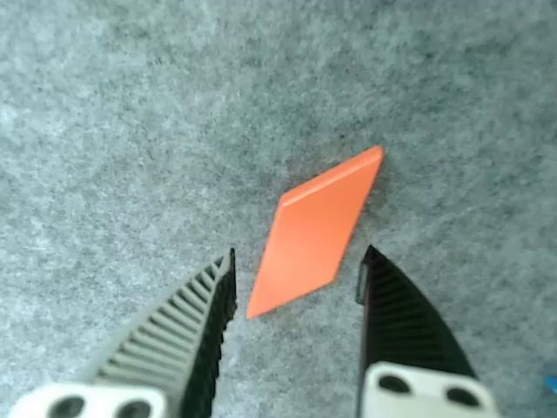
the orange parallelogram at 318,222 camera distance: 12.4 centimetres
the surface at 479,353 camera distance: 15.7 centimetres
the surface at 275,98 camera distance: 12.0 centimetres
the surface at 74,100 camera distance: 12.0 centimetres
